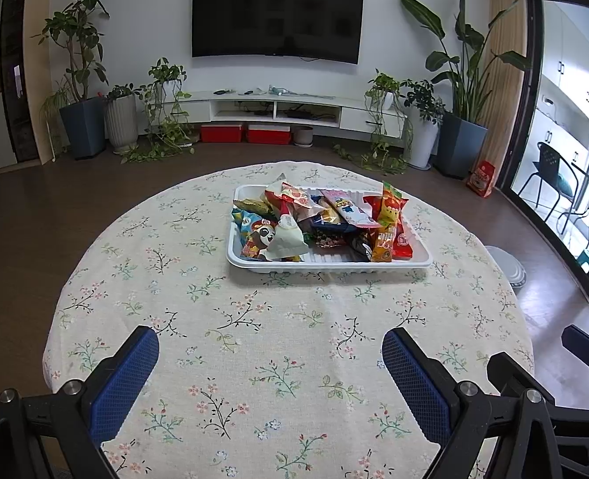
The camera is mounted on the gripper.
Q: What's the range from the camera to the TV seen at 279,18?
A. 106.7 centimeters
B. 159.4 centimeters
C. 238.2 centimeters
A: B. 159.4 centimeters
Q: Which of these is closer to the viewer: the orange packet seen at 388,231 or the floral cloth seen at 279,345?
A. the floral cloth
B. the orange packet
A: A. the floral cloth
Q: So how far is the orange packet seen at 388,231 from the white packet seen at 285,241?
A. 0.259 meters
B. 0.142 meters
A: B. 0.142 meters
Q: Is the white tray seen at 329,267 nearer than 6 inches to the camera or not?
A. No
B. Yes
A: A. No
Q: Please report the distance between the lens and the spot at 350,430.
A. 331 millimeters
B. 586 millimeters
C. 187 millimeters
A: C. 187 millimeters
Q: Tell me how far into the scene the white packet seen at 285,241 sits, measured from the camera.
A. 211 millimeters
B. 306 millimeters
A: B. 306 millimeters
